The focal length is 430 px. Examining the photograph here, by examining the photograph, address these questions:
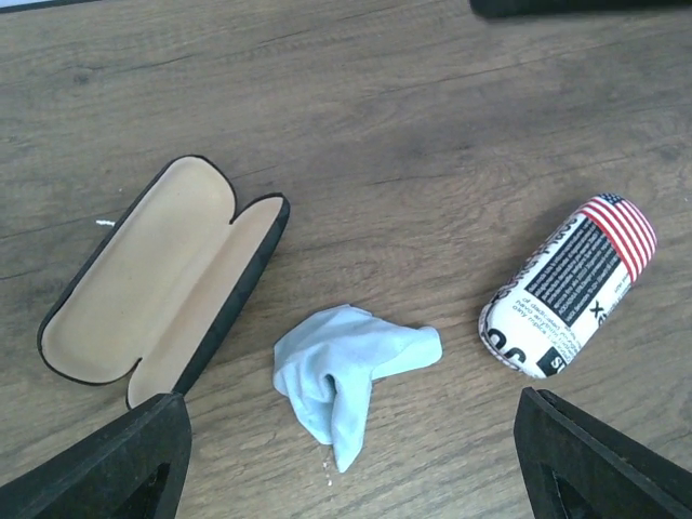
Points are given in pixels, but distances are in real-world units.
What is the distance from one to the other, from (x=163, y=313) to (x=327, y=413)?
127 mm

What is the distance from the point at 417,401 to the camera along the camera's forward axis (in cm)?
28.2

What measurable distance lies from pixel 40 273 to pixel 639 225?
43.0cm

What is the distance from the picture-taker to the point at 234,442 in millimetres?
264

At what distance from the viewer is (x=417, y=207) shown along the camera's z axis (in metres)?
0.338

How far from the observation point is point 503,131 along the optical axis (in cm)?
37.3

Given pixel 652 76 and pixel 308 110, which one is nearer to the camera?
pixel 308 110

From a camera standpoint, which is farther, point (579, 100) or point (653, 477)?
point (579, 100)

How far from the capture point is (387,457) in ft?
0.880

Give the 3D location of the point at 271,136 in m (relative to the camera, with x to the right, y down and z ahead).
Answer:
(-0.065, -0.105, 0.352)

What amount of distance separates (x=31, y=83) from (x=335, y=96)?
257mm

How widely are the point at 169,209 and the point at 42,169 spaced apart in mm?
128

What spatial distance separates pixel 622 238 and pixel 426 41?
0.255 m

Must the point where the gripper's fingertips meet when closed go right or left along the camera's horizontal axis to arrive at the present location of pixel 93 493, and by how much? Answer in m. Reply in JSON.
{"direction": "left", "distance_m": 0.038}

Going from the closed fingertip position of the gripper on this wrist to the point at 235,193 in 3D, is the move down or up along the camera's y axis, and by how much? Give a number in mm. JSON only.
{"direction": "up", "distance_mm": 86}

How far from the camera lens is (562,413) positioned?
7.7 centimetres

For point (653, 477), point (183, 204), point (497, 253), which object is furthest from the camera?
point (497, 253)

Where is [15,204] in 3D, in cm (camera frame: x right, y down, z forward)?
(-24.9, -4.3, 31.2)

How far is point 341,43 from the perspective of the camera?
0.397 metres

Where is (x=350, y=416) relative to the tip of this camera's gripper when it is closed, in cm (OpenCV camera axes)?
(0.0, 5.5, 15.1)

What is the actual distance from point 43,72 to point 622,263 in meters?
0.483

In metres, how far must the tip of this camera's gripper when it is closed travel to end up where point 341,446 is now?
0.179

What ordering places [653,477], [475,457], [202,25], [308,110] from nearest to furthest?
[653,477] < [475,457] < [308,110] < [202,25]

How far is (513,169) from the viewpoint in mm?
359

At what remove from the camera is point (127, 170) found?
33.0 centimetres

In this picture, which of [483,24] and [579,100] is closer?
[579,100]

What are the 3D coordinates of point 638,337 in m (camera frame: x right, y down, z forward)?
(0.214, 0.055, 0.311)
